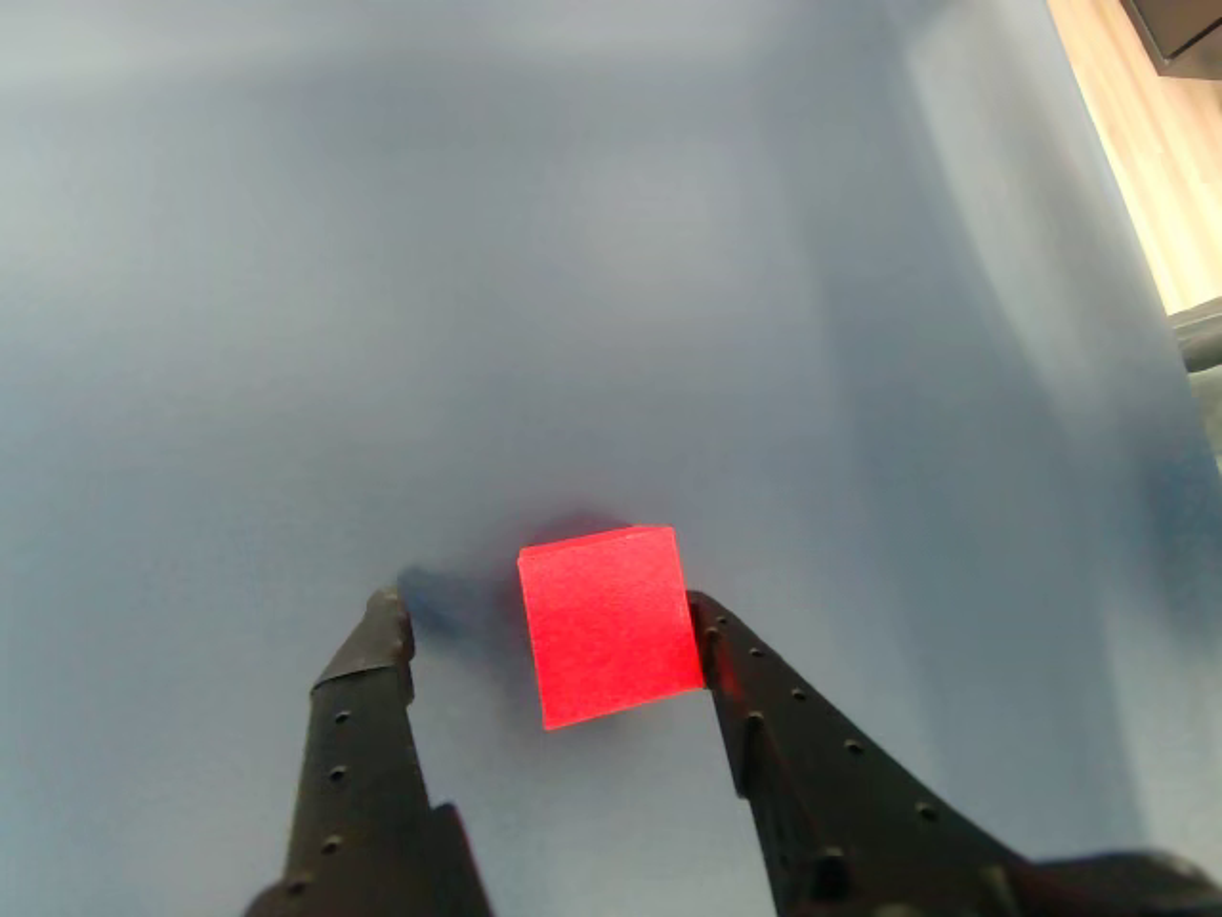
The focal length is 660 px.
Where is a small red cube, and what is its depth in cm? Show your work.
Location: (613, 640)
Opposite edges: (591, 534), (624, 707)
Apparent size = sqrt((624 - 591)^2 + (707 - 534)^2) = 176 px
Real size: about 3.4 cm
Depth = focal length * real size / apparent size = 660 * 3.4 / 176 = 12.8 cm
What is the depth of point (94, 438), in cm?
14.9
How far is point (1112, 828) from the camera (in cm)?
19.4
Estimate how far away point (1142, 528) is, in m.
0.210
